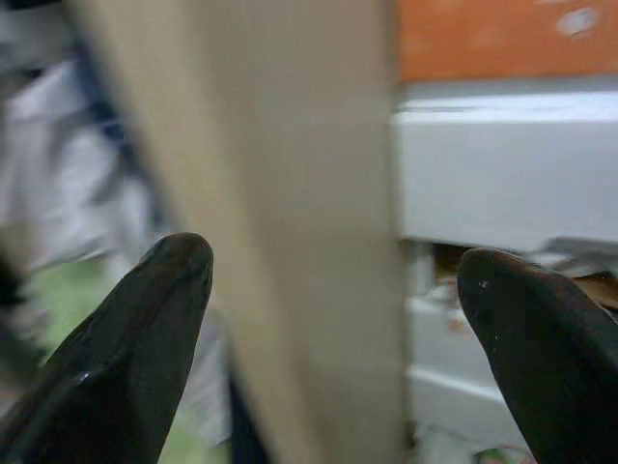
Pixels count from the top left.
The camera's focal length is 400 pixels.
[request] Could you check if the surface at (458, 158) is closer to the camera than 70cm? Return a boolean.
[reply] true
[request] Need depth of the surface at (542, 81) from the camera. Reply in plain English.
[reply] From the lens, the surface at (542, 81) is about 31.3cm away.
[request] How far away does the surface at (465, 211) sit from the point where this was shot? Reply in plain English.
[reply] Relative to the camera, the surface at (465, 211) sits at a depth of 39.0cm.
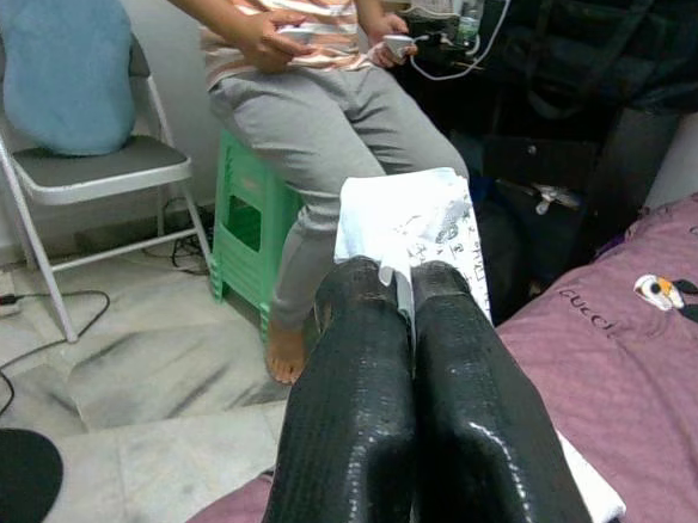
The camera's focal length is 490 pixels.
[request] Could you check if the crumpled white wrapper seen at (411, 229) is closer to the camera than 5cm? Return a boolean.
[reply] false
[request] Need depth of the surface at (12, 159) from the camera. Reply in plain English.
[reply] From the lens, the surface at (12, 159) is about 115.1cm away.
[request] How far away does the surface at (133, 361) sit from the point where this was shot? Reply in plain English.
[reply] Relative to the camera, the surface at (133, 361) sits at a depth of 114.9cm.
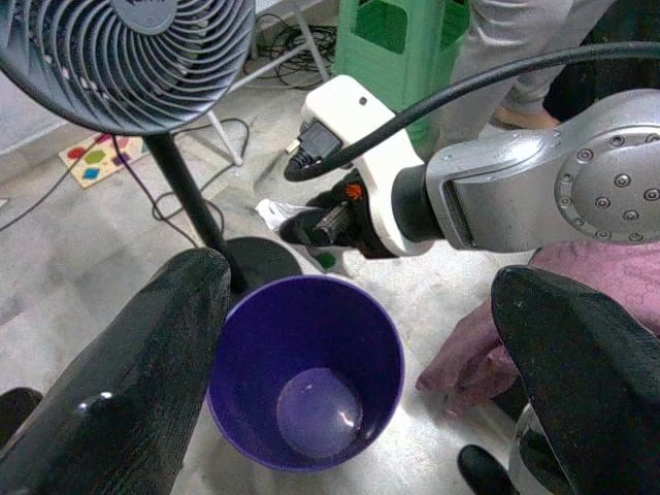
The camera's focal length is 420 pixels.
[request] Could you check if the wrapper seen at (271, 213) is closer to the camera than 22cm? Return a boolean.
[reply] false
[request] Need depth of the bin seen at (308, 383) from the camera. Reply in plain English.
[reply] From the lens, the bin seen at (308, 383) is about 82.2cm away.
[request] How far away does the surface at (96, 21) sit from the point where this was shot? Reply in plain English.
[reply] Relative to the camera, the surface at (96, 21) sits at a depth of 36.2cm.
